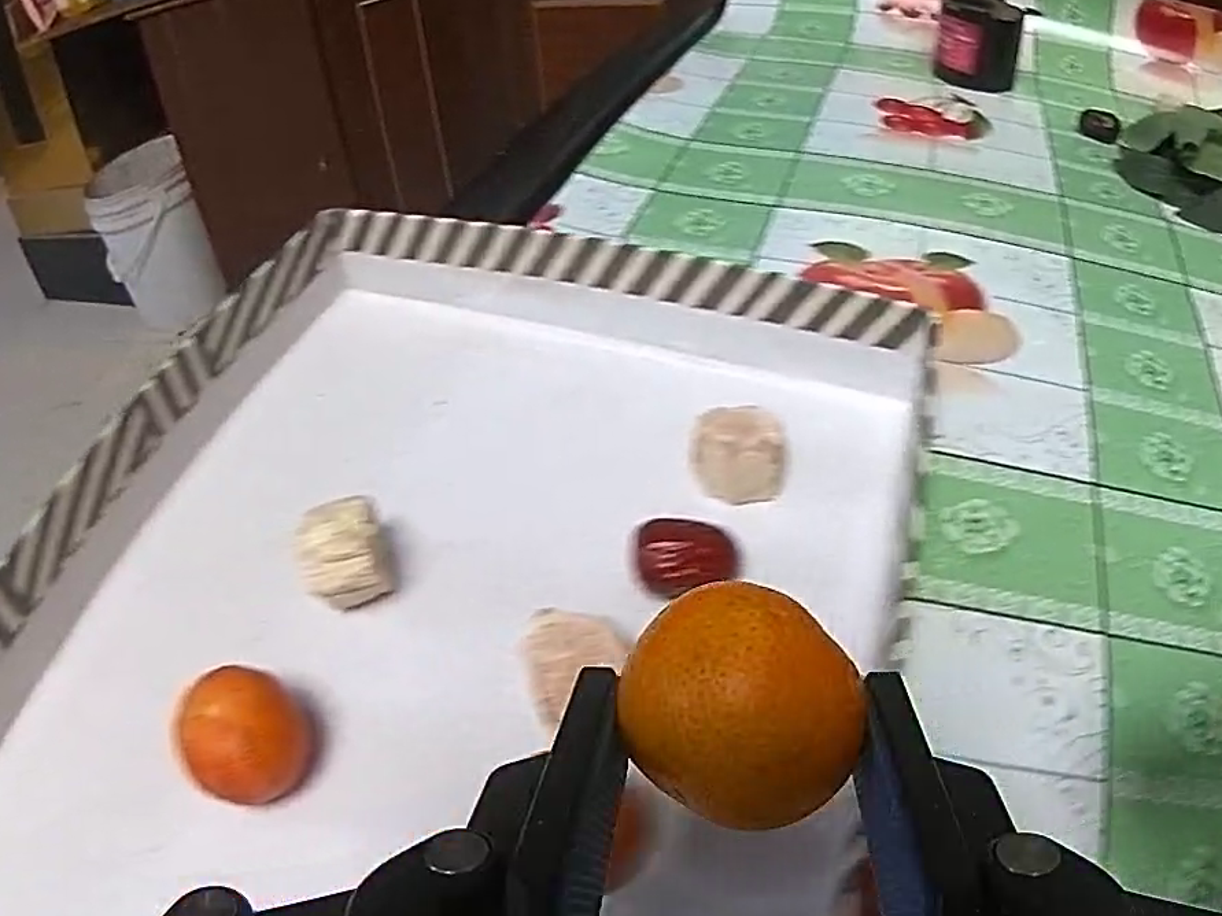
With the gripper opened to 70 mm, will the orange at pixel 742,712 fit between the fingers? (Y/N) Y.
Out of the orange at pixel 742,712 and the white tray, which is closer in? The orange.
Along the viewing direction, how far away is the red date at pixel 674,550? 211 mm.
